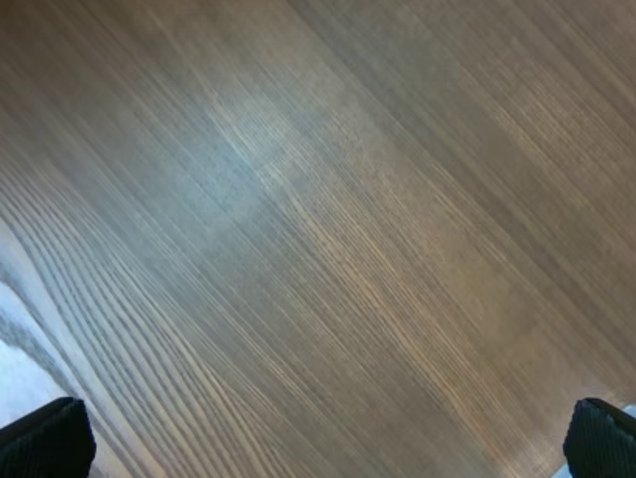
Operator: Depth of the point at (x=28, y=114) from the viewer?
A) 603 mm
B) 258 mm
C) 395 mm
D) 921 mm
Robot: C)
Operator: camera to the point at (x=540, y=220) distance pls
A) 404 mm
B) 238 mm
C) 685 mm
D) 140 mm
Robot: A)
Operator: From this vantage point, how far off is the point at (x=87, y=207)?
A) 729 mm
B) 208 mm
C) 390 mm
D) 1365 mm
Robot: C)
